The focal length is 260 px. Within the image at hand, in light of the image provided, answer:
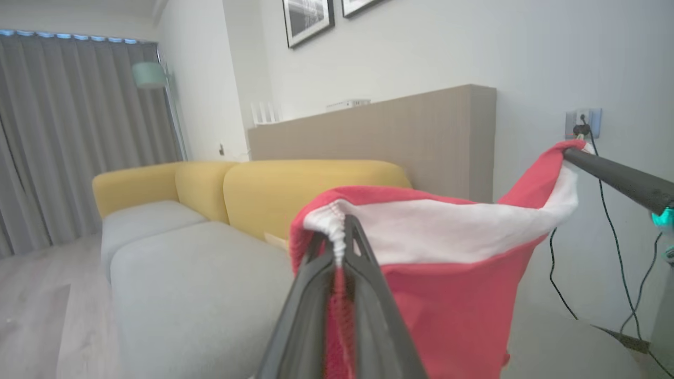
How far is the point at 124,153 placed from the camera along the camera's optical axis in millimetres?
2867

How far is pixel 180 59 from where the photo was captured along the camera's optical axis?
2.47 m

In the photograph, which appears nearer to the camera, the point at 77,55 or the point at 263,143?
the point at 263,143

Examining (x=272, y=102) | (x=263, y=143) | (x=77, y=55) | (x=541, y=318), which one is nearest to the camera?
(x=541, y=318)

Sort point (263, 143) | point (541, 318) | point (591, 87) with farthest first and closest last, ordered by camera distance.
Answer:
point (263, 143) > point (591, 87) > point (541, 318)

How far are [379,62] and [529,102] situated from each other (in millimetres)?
689

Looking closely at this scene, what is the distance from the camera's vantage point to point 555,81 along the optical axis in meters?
0.80

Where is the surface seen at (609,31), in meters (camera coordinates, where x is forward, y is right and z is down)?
(0.682, 0.783, -0.489)

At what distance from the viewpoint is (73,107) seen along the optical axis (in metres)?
2.51

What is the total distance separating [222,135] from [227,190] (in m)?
0.83

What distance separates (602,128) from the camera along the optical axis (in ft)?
2.45

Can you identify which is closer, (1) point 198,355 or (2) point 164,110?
(1) point 198,355

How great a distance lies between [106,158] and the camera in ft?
9.05

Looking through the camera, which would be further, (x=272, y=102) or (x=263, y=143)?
(x=272, y=102)

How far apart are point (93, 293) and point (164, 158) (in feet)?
6.84

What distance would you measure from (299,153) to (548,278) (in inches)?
49.22

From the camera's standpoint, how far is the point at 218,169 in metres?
1.64

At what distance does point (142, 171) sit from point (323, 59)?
199.5 centimetres

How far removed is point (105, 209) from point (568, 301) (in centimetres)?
315.1

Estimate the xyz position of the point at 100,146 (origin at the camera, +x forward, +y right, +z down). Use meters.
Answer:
(2.713, -2.585, -0.602)

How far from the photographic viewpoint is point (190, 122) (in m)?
2.67

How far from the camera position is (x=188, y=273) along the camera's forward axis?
2.849ft

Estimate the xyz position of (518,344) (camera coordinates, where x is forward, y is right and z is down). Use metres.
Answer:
(0.462, 0.336, 0.266)
